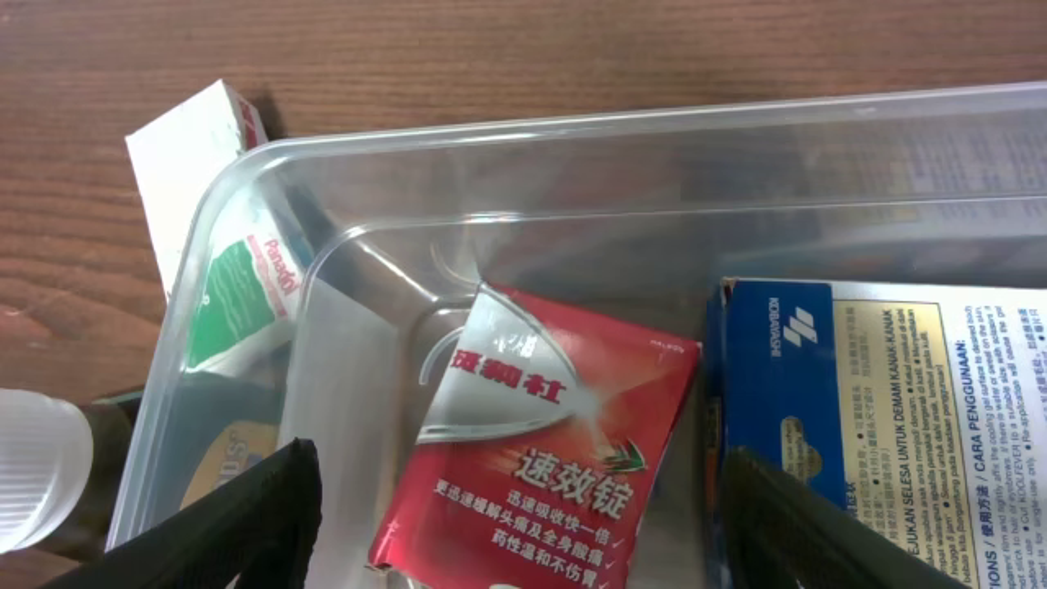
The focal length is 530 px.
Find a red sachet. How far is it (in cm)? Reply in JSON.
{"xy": [539, 442], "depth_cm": 13.9}
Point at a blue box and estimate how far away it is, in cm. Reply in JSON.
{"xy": [869, 409], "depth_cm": 14.0}
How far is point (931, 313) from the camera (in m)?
0.145
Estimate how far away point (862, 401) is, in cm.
14.0
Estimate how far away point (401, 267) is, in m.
0.161
